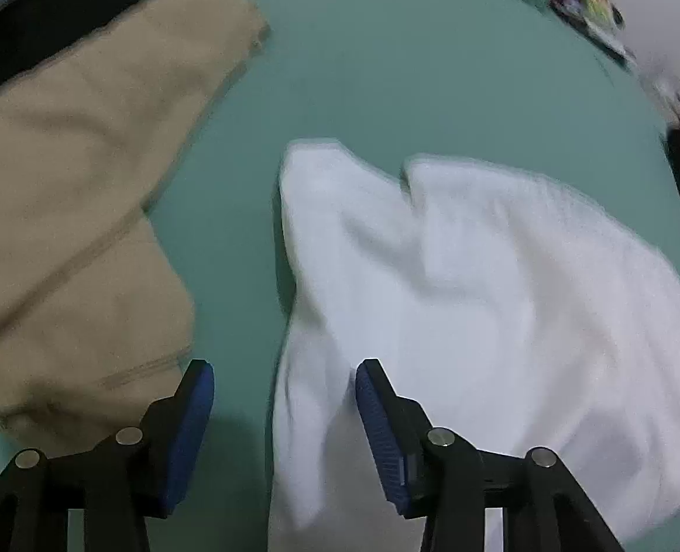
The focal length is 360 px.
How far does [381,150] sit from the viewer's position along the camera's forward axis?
0.713ft

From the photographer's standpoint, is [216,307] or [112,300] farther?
[216,307]

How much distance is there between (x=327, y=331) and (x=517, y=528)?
0.097 metres

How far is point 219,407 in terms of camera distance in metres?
0.131

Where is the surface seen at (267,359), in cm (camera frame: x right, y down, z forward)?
(-3.0, 3.5, 14.6)

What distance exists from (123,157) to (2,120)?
2.35 inches

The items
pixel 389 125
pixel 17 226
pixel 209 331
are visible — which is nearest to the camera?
pixel 17 226

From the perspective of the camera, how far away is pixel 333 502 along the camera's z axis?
0.377 ft

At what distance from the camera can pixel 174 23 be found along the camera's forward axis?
14.8 centimetres

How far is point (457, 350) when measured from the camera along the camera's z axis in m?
0.158

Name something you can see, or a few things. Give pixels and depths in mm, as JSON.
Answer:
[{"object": "tan garment", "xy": [14, 241], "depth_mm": 84}, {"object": "white garment", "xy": [494, 312], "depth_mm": 173}]

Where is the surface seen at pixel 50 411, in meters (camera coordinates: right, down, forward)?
(-0.101, 0.050, 0.091)

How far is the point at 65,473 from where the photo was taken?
5.4 cm

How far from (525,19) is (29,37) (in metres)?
0.858

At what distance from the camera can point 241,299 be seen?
0.502ft

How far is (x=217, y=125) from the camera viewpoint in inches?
7.51

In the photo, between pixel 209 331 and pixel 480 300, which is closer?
pixel 209 331

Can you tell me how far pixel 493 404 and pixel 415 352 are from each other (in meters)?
0.048
